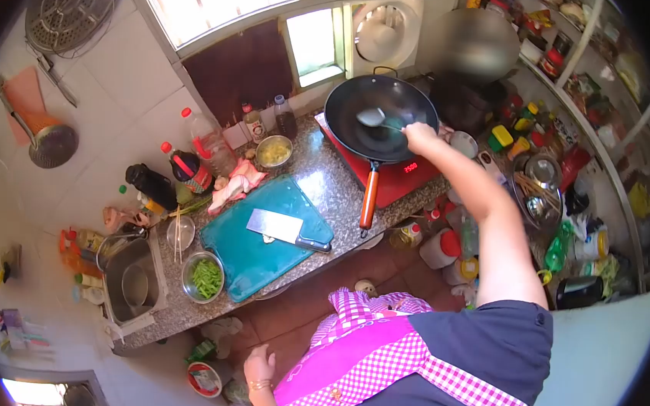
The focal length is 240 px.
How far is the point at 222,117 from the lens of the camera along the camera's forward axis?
0.700 m

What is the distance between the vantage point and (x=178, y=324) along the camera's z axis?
0.638 meters

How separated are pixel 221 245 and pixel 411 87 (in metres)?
0.841

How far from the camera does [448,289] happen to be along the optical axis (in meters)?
1.253

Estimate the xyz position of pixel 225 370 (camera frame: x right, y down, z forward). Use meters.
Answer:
(-0.579, 0.992, 1.037)

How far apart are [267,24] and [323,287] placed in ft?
4.390

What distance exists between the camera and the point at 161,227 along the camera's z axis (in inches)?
30.93

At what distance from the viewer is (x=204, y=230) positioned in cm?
75.4

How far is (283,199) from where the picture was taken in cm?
78.2

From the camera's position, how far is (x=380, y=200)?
69.0 centimetres

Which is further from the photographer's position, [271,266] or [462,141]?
[462,141]

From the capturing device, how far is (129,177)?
58.7 cm

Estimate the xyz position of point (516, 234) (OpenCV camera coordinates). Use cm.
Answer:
(26.3, 4.2, 24.0)

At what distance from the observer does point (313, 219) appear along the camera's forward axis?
2.469 ft

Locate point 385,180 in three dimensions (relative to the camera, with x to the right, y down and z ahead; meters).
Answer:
(0.182, -0.069, 0.689)

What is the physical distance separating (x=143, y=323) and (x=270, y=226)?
0.690 meters

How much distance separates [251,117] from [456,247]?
1181 millimetres

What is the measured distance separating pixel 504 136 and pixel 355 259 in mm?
1048

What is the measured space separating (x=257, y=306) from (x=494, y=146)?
61.57 inches
